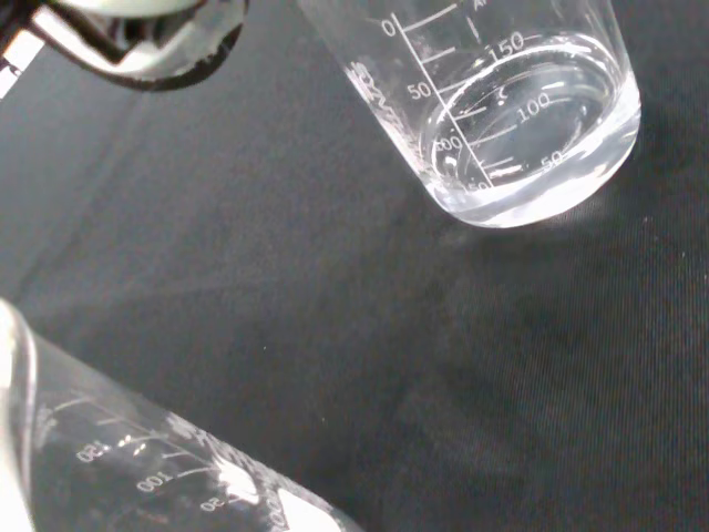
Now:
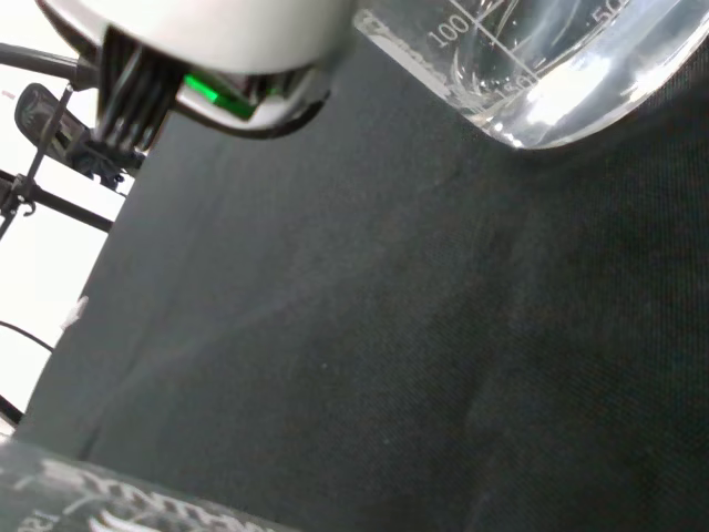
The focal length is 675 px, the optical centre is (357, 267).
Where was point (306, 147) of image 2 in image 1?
[244, 142]
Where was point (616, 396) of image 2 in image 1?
[507, 418]
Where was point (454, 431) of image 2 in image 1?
[384, 421]
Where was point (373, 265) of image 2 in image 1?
[316, 275]
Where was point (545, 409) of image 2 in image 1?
[456, 418]
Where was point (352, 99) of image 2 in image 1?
[299, 114]
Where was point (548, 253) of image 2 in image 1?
[470, 309]
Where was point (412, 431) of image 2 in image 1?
[347, 415]
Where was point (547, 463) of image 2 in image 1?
[454, 454]
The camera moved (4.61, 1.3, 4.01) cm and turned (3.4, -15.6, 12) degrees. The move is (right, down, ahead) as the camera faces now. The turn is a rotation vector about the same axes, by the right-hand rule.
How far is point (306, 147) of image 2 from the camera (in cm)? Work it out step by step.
Same point in image 1: (244, 142)
Lens distortion: small
Corrected for the turn = (244, 142) rotated by (-3.4, 15.6, -12) degrees = (409, 191)
Disparity in x = 409 - 306 = 103 px
Pixels from centre = 409 - 357 = 52 px
Depth = (focal length * move right - pixels from centre * move ahead) / disparity = (675 * 4.61 - 52 * 4.01) / 103 = (3111.75 - 208.52) / 103 = 2903.23 / 103 = 28.2 cm
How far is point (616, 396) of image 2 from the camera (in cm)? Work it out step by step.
Same point in image 1: (507, 418)
Lens distortion: small
Corrected for the turn = (507, 418) rotated by (-3.4, 15.6, -12) degrees = (759, 420)
Disparity in x = 759 - 616 = 143 px
Pixels from centre = 759 - 357 = 402 px
Depth = (focal length * move right - pixels from centre * move ahead) / disparity = (675 * 4.61 - 402 * 4.01) / 143 = (3111.75 - 1612.02) / 143 = 1499.73 / 143 = 10.5 cm
